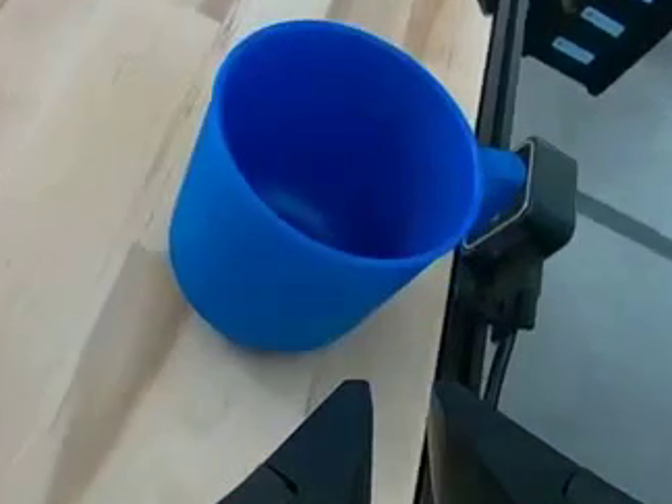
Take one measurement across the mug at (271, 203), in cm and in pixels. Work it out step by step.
Physical size ≈ 11.3 cm
Endpoints: (177, 279), (432, 76)
Size in the image = √((432 - 177)² + (279 - 76)²) = 326 px
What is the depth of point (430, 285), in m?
0.309
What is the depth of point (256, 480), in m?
0.071
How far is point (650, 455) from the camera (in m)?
1.391
